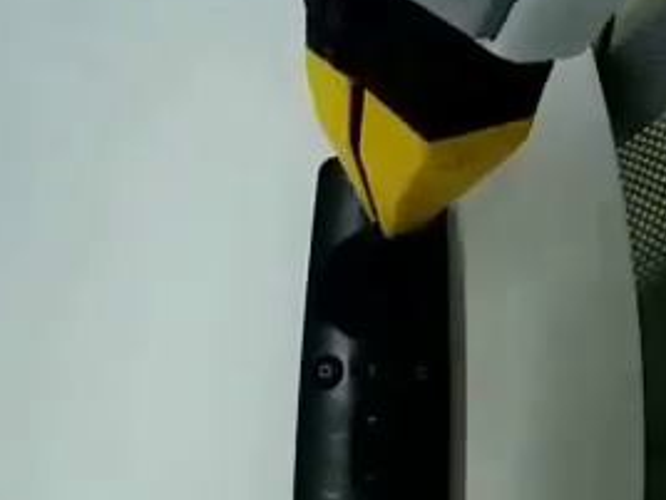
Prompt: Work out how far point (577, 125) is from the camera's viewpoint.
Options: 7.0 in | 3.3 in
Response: 7.0 in

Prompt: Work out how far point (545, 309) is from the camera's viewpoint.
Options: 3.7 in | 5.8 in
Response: 5.8 in

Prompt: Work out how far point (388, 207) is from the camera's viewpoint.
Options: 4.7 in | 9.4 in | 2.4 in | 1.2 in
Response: 4.7 in

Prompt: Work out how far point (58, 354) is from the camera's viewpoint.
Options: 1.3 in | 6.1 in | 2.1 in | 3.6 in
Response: 6.1 in

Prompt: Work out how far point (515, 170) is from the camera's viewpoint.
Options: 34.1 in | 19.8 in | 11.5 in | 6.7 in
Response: 6.7 in

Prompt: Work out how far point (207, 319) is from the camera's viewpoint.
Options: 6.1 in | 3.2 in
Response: 6.1 in

